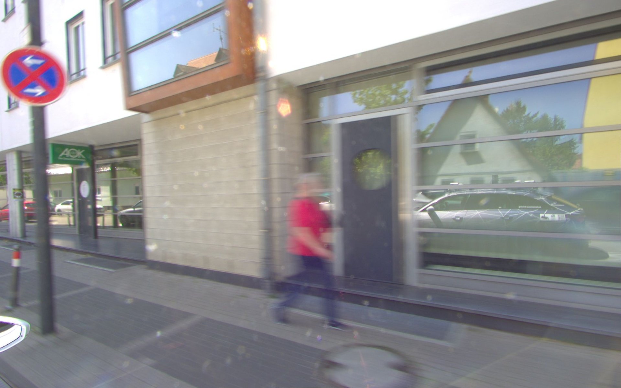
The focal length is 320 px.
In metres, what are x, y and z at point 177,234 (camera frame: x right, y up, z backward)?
(-2.45, -0.61, -5.83)

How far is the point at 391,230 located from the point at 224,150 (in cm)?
285

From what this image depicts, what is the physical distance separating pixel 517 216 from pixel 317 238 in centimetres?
243

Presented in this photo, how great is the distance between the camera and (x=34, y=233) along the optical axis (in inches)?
434

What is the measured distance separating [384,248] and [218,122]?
3219mm

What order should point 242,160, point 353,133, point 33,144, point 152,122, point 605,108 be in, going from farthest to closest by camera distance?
point 33,144
point 152,122
point 242,160
point 353,133
point 605,108

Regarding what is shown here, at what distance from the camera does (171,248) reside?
5953 millimetres

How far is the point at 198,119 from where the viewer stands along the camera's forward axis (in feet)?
17.7

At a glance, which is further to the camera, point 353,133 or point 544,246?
point 353,133

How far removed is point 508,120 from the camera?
376 cm

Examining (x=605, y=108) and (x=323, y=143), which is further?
(x=323, y=143)

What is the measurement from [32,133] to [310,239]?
10547 millimetres

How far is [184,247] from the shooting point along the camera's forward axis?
5.75 metres

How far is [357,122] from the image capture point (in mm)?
4502

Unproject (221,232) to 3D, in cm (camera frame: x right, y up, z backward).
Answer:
(-147, -52, -518)

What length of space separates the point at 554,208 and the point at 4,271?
31.5 ft

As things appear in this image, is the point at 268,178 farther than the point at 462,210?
Yes

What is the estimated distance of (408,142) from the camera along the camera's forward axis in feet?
13.4

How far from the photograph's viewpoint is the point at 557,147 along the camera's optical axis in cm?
353

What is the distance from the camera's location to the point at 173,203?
5.85 meters

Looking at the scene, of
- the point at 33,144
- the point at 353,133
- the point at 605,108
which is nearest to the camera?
the point at 605,108

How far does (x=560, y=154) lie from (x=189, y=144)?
5.29 meters

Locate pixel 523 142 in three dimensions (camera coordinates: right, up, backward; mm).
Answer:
(2451, 634, -3663)
